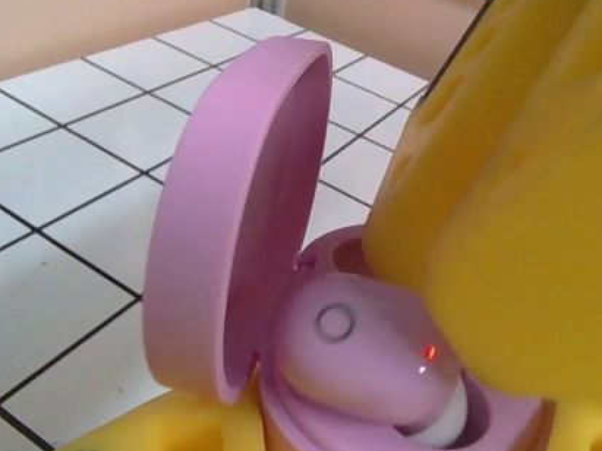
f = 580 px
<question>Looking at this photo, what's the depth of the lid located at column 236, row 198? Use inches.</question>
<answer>Looks like 2.1 in.</answer>
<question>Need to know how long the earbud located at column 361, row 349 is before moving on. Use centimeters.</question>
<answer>I'd say 2.4 cm.</answer>
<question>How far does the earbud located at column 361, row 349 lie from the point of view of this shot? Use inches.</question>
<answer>About 2.6 in from the camera.</answer>
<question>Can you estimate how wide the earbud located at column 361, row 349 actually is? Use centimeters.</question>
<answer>Somewhere near 1.6 cm.</answer>
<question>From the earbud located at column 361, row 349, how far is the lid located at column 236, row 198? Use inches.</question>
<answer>Somewhere around 1.0 in.</answer>
